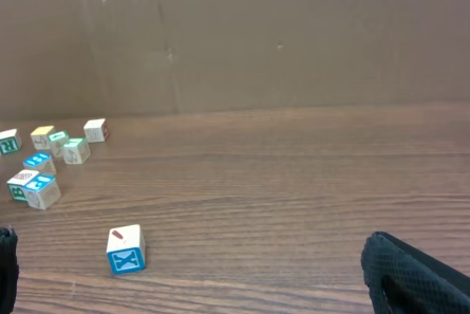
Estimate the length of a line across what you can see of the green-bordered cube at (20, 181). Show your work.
True span: about 3.9 cm
Endpoints: (13, 197), (26, 170)
Apparent span = sqrt((26 - 13)^2 + (197 - 170)^2) = 30 px
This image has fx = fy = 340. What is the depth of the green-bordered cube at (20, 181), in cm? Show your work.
Depth = focal length * true span / apparent span = 340 * 3.9 / 30 = 44.2 cm
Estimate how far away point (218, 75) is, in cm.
61.4
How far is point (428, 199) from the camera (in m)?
0.36
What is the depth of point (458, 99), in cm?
55.9
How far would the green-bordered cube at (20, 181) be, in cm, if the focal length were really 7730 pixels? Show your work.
Depth = focal length * true span / apparent span = 7730 * 3.9 / 30 = 1004.9 cm
